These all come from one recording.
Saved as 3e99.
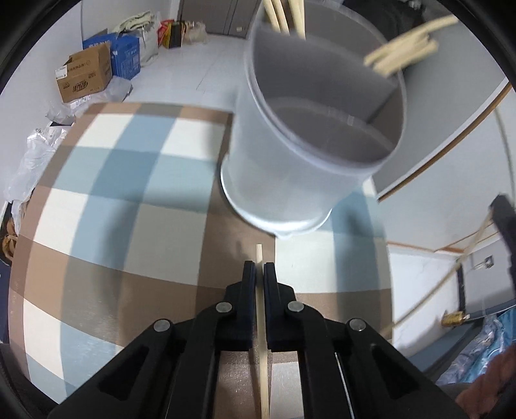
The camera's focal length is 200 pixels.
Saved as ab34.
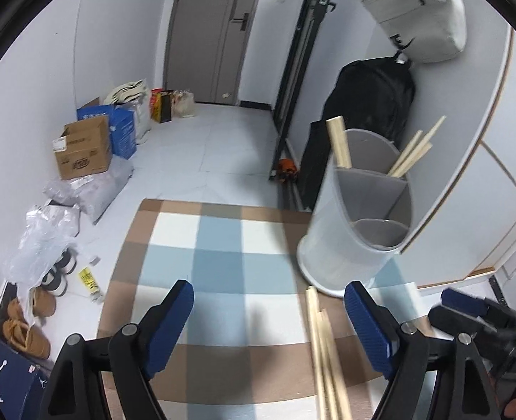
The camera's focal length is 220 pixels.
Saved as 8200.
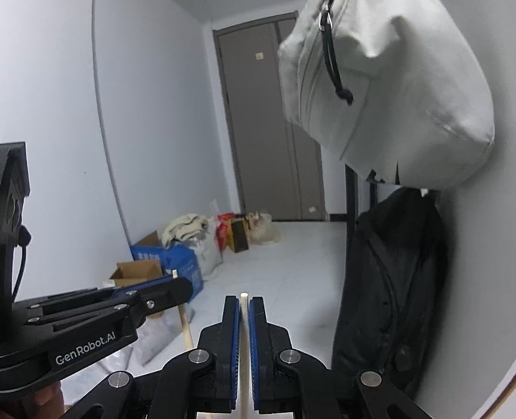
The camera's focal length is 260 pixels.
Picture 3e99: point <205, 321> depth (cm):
6.9
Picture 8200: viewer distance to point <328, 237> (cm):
204.8
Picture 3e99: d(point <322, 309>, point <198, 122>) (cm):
26.6
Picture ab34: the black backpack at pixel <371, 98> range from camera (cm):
37.1
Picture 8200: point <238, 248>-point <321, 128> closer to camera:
point <321, 128>
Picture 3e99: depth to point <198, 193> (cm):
19.2
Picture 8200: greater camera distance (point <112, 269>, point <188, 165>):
point <188, 165>
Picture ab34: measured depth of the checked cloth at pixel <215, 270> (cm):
25.9
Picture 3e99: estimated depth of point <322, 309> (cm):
17.2
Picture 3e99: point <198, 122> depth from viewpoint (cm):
23.3
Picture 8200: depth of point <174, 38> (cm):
172.5
